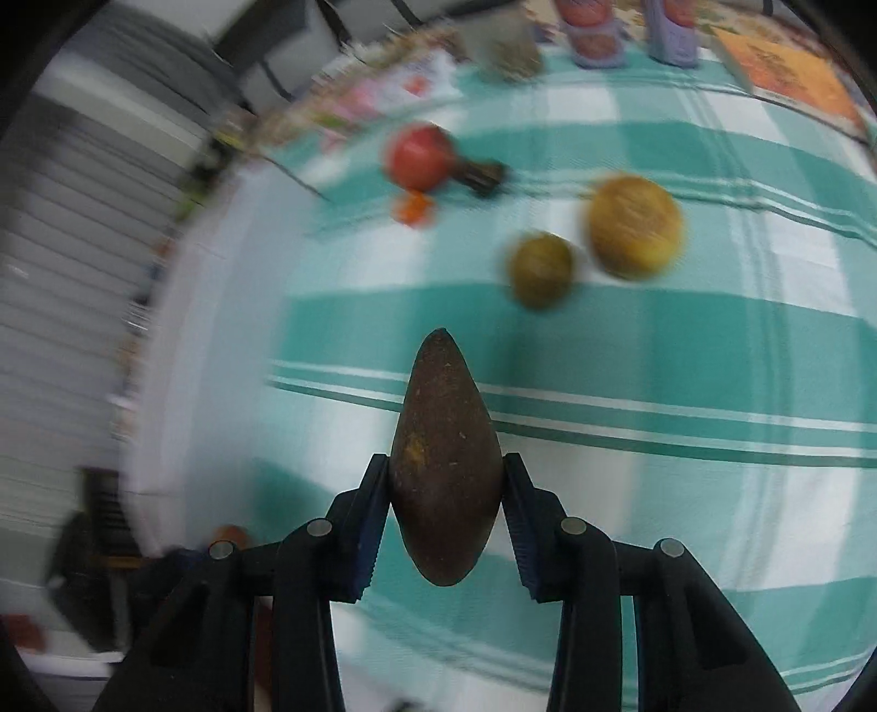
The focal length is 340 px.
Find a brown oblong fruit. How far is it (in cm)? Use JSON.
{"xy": [445, 455], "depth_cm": 10.1}
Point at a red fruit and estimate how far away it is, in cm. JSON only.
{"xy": [421, 156], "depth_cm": 23.2}
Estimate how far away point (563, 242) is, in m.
0.177
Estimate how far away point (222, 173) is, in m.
1.056
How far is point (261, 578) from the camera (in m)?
0.061
